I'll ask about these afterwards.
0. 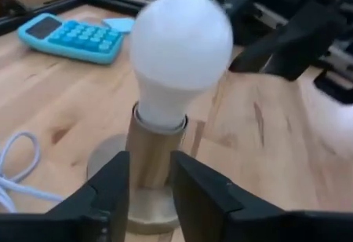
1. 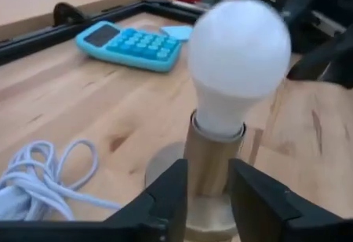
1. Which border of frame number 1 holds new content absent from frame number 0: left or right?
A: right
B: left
B
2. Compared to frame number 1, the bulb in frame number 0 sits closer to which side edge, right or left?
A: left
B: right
A
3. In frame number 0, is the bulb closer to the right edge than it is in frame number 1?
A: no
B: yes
A
